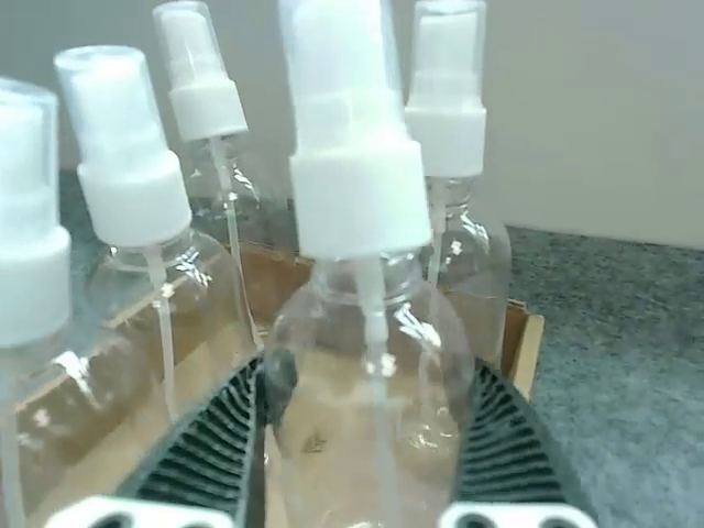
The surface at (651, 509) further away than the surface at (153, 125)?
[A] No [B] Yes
B
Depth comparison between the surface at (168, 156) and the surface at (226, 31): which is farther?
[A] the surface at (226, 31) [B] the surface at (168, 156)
A
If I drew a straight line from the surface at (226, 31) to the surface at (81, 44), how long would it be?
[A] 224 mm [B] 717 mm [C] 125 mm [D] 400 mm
C
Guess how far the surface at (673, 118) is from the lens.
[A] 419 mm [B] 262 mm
B
